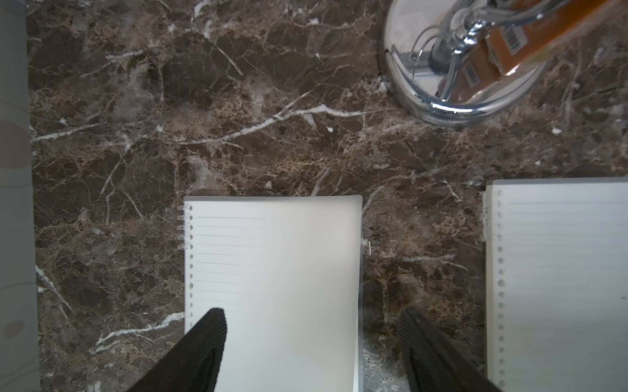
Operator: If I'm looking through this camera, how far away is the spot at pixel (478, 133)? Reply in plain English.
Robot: Estimated at 0.207 m.
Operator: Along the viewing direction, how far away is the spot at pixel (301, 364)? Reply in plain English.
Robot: The spot at pixel (301, 364) sits about 0.221 m away.
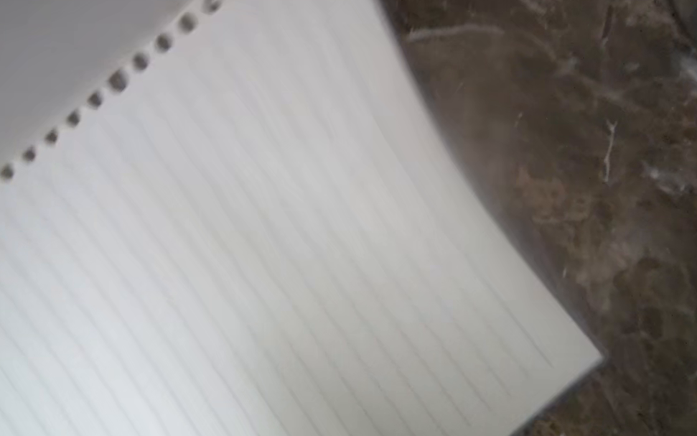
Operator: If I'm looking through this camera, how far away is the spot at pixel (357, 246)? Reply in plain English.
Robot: Estimated at 0.190 m.
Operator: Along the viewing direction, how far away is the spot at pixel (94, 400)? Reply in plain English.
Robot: The spot at pixel (94, 400) sits about 0.164 m away.
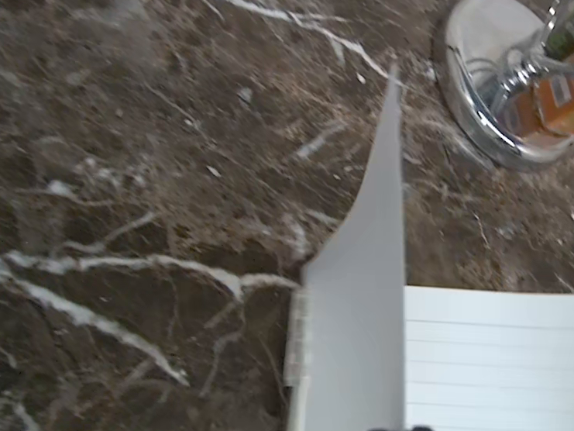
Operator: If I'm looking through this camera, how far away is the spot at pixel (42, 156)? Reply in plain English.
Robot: Estimated at 0.263 m.
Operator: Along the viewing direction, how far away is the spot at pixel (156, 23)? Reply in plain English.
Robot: The spot at pixel (156, 23) sits about 0.301 m away.
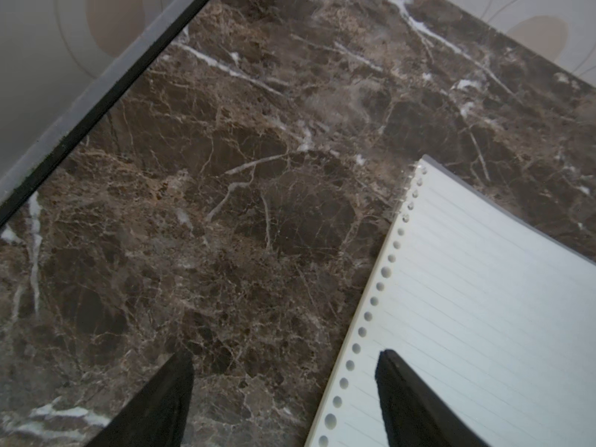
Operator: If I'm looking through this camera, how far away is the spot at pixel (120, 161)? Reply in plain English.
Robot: Estimated at 0.161 m.
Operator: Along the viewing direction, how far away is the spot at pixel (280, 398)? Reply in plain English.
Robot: The spot at pixel (280, 398) sits about 0.144 m away.
